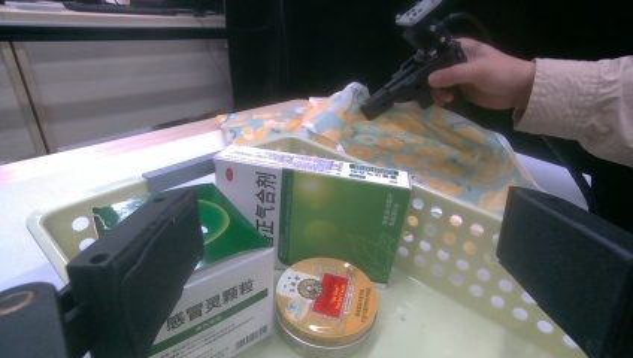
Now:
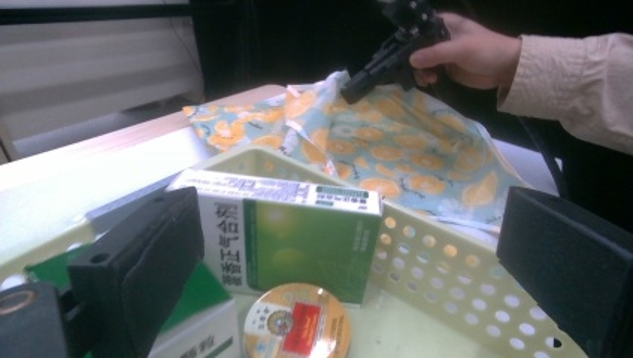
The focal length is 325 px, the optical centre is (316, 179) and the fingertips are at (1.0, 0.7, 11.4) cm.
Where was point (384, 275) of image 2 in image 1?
[410, 258]
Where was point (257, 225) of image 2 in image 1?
[293, 196]
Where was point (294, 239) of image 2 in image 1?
[327, 210]
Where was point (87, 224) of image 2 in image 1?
[144, 182]
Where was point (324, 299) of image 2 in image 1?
[352, 272]
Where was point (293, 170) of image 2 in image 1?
[325, 156]
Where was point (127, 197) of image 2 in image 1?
[177, 165]
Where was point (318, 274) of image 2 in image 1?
[347, 250]
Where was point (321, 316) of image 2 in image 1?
[349, 287]
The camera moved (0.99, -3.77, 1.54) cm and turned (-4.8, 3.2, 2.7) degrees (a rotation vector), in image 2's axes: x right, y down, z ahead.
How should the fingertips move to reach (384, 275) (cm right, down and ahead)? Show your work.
Match in image 1: (410, 258)
Lens distortion: small
Corrected for the turn = (410, 258) rotated by (4.8, -3.2, -2.7) degrees = (392, 225)
Parallax in y = 225 - 275 = -50 px
Pixels from centre = 225 - 179 = 46 px
Depth = (focal length * move down - pixels from centre * move ahead) / parallax = (325 * (-3.77) - 46 * 1.54) / (-50) = (-1225.25 - 70.84) / (-50) = -1296.09 / (-50) = 25.9 cm
Right of the camera = (x - centre x) * depth / focal length = (384 - 316) * 25.9 / 325 = 5.4 cm
Down from the camera = (y - centre y) * depth / focal length = (275 - 179) * 25.9 / 325 = 7.7 cm
Offset = (right, down, depth) - fingertips = (5.4, 7.7, 25.9) - (1.0, 0.7, 11.4) = (4.4, 7.0, 14.5) cm
Between the fingers? no
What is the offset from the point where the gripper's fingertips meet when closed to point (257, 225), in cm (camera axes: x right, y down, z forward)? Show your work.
Match in image 1: (293, 196)
Lens distortion: small
Corrected for the turn = (293, 196) rotated by (4.8, -3.2, -2.7) degrees = (275, 170)
Parallax in y = 170 - 225 = -55 px
Pixels from centre = 170 - 179 = -9 px
Depth = (focal length * move down - pixels from centre * move ahead) / parallax = (325 * (-3.77) - (-9) * 1.54) / (-55) = (-1225.25 - (-13.86)) / (-55) = -1211.39 / (-55) = 22.0 cm
Right of the camera = (x - centre x) * depth / focal length = (257 - 316) * 22.0 / 325 = -4.0 cm
Down from the camera = (y - centre y) * depth / focal length = (225 - 179) * 22.0 / 325 = 3.1 cm
Offset = (right, down, depth) - fingertips = (-4.0, 3.1, 22.0) - (1.0, 0.7, 11.4) = (-5.0, 2.4, 10.6) cm
Between the fingers? no
